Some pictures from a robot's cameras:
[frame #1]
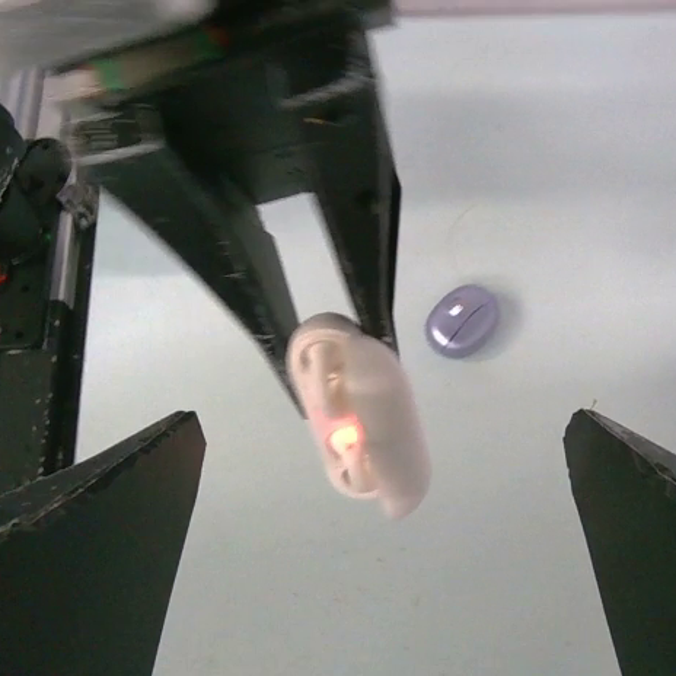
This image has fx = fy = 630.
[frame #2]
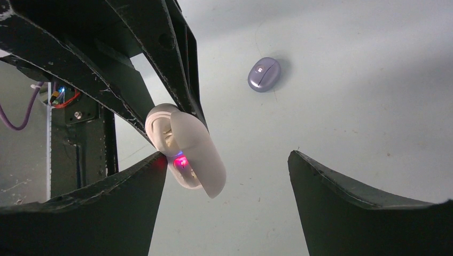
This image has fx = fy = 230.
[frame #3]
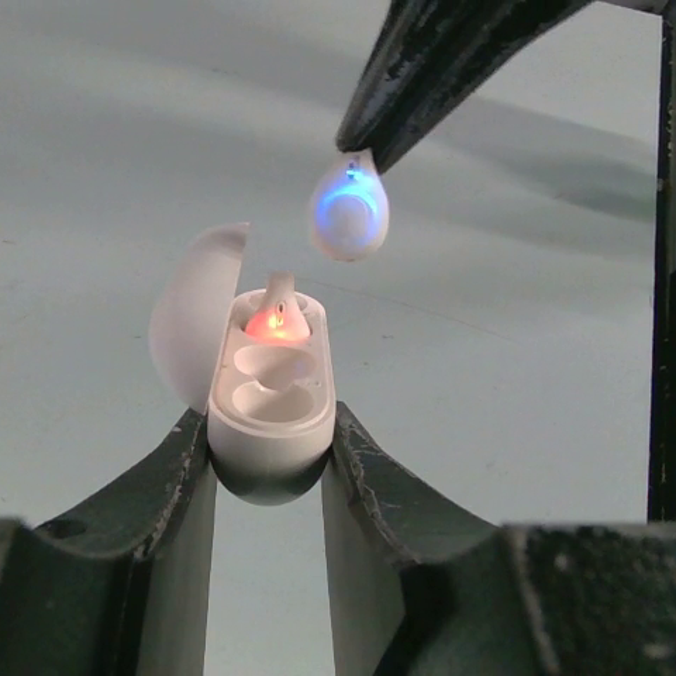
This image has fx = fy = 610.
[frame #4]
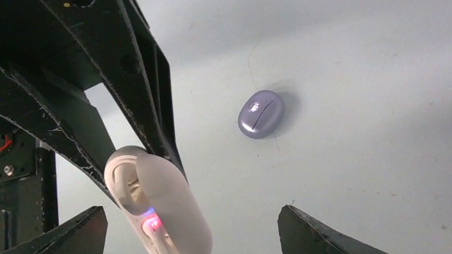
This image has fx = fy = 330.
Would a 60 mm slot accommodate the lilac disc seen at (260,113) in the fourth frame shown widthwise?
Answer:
yes
